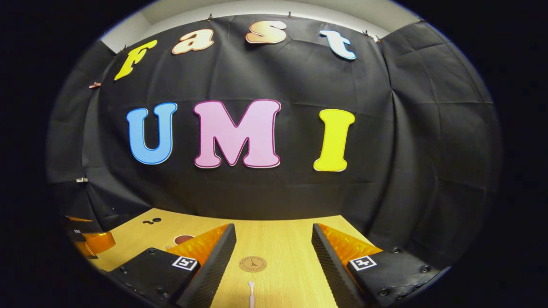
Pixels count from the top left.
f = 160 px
distance camera the spot at pixel (246, 196)
No need to be exact. Reply in plain English.
659 millimetres from the camera.
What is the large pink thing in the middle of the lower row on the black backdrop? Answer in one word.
Letter
Work out which of the round coaster at (253, 263) and the spot at pixel (299, 113) is closer to the camera. Reply in plain English.
That's the round coaster at (253, 263).
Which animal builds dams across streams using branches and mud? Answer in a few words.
The beaver
For this image, determine the depth of the spot at pixel (253, 79). No need to be exact. Reply in plain English.
Looks like 581 millimetres.
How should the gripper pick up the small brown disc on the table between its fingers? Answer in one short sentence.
Lower the open fingers to either side of the disc and close them gently on its edges.
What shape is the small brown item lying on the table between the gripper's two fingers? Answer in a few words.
Round and flat
